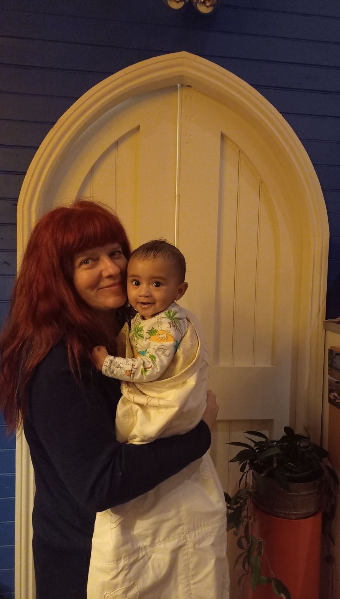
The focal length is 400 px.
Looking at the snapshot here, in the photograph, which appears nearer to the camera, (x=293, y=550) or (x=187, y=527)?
(x=187, y=527)

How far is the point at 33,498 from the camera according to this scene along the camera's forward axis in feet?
5.50

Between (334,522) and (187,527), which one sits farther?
(334,522)

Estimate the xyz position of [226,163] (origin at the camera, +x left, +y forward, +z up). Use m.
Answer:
(-0.25, 1.75, 0.59)

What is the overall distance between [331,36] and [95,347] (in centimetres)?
161

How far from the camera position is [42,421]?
0.86 meters

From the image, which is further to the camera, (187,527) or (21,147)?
(21,147)

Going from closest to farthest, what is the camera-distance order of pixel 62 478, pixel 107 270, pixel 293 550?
pixel 62 478, pixel 107 270, pixel 293 550

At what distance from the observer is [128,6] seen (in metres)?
1.56

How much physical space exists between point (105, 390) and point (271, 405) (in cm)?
106

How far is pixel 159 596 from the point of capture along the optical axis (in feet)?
3.34

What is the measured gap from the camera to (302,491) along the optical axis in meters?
1.49

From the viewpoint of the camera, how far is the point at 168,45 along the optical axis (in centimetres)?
159

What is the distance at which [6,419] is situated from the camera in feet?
3.50

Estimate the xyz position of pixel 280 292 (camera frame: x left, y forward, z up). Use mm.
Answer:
(-488, 1778, 32)

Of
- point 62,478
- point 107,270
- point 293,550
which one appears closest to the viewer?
point 62,478

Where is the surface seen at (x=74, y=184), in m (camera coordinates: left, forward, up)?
(0.40, 1.69, 0.48)

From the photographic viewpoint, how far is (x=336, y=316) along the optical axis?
1750mm

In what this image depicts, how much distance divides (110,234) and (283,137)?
100 cm

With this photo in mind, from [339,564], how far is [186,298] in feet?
4.13

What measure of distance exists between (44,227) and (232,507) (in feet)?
4.12

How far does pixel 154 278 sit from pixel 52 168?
2.70 feet

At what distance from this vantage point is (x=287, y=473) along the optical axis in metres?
1.51
